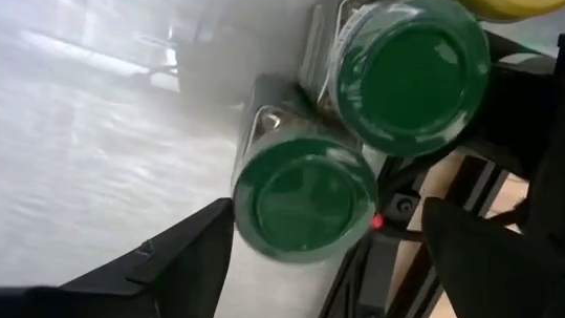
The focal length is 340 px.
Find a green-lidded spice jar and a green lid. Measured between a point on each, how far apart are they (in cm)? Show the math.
Green-lidded spice jar: at (304, 179), depth ≈ 10.3 cm
Green lid: at (409, 85), depth ≈ 9.3 cm
Difference across the image ≈ 3.9 cm
Depth difference = 10.3 - 9.3 = 1.0 cm
Distance = sqrt(difference across the image^2 + depth difference^2) = sqrt(3.9^2 + 1.0^2) = 4.0 cm
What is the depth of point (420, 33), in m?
0.088
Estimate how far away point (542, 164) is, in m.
0.112
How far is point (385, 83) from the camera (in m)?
0.092
